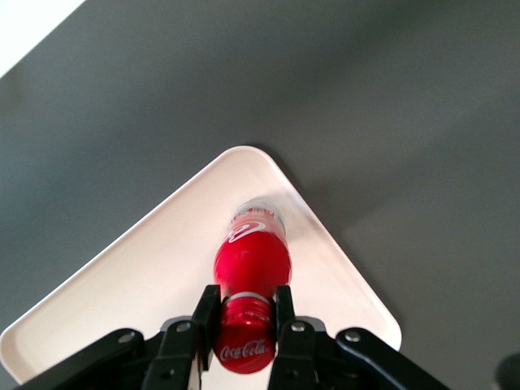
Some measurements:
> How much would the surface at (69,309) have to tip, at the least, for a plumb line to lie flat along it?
About 90°
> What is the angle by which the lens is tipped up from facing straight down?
About 8°
